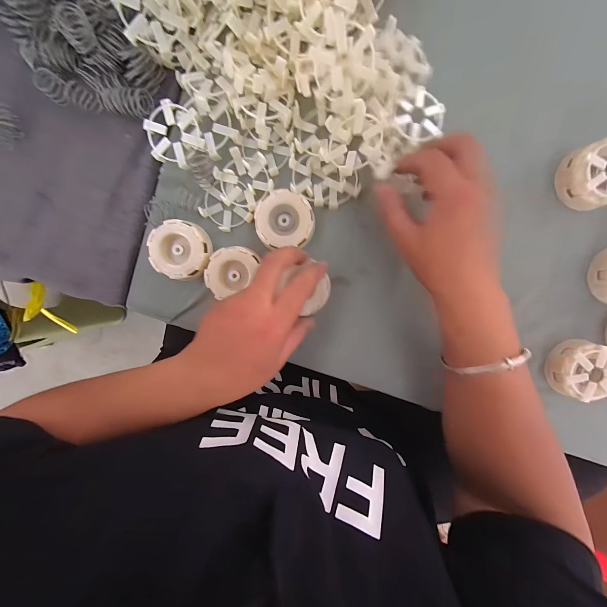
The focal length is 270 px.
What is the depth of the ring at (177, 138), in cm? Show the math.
Edges: (180, 104), (180, 167)
Physical size ≈ 6.4 cm
Apparent size = 167 − 104 = 63 px
Distance from the camera = focal length × physical size ÷ apparent size = 270 × 6.4 ÷ 63 = 27.4 cm
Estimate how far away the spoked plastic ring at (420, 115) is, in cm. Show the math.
Edges: (422, 87), (422, 142)
Physical size ≈ 5.4 cm
Apparent size = 142 − 87 = 55 px
Distance from the camera = focal length × physical size ÷ apparent size = 270 × 5.4 ÷ 55 = 26.5 cm
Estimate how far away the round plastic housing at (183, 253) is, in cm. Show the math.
Edges: (147, 248), (212, 248)
Physical size ≈ 6.9 cm
Apparent size = 212 − 147 = 65 px
Distance from the camera = focal length × physical size ÷ apparent size = 270 × 6.9 ÷ 65 = 28.7 cm
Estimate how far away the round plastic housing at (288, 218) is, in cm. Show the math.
Edges: (253, 219), (315, 219)
Physical size ≈ 6.4 cm
Apparent size = 315 − 253 = 62 px
Distance from the camera = focal length × physical size ÷ apparent size = 270 × 6.4 ÷ 62 = 27.9 cm
